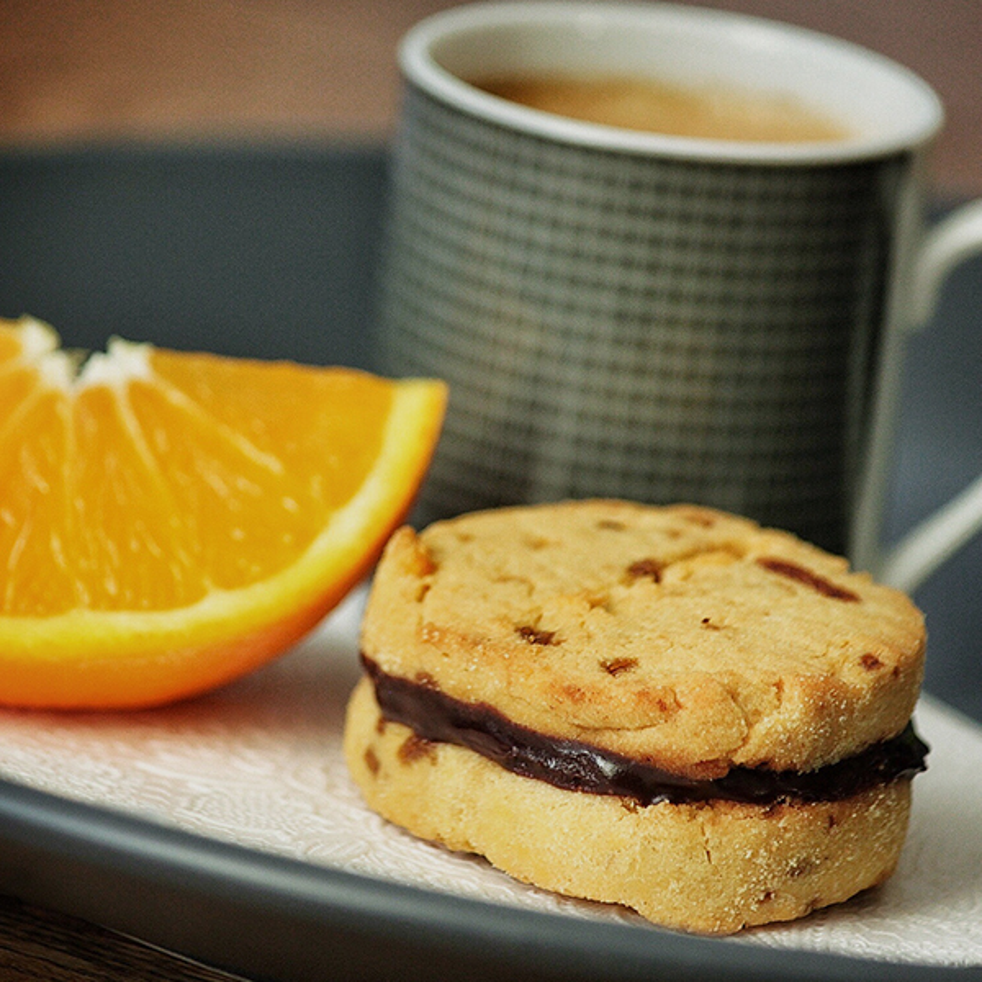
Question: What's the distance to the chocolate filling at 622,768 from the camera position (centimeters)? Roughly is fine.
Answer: Roughly 20 centimeters from the viewpoint.

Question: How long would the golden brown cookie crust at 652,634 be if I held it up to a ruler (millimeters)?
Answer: It's 53 millimeters long.

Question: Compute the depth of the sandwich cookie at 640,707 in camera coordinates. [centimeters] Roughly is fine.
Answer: It's 20 centimeters away.

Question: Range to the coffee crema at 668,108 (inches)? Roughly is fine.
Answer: Close to 12 inches.

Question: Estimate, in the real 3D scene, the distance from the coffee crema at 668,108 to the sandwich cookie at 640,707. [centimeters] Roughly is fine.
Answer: About 13 centimeters, straight-line.

